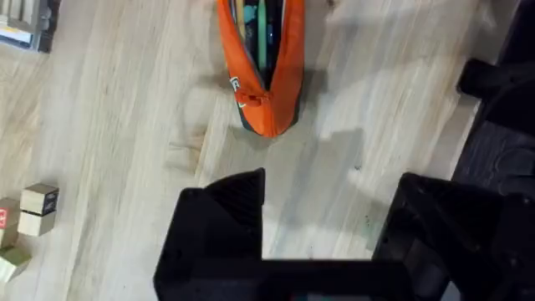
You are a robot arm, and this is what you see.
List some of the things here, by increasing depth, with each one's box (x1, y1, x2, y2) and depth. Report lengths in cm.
- orange pencil case: [217, 0, 304, 137], 34.4 cm
- green pen: [257, 0, 268, 76], 37.2 cm
- small wooden block: [20, 184, 59, 216], 41.1 cm
- small wooden block: [18, 212, 56, 237], 41.5 cm

